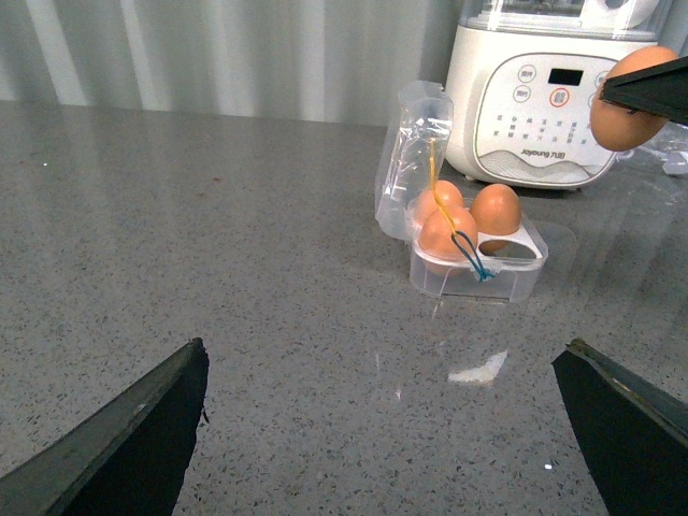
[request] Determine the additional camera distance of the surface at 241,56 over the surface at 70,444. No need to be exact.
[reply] about 64 cm
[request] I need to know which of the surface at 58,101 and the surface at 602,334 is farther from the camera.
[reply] the surface at 58,101
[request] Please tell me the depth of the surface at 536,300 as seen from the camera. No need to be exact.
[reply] about 33 cm
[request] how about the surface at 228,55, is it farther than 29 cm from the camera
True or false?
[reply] true
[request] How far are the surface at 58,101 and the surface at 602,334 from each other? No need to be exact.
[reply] about 91 cm
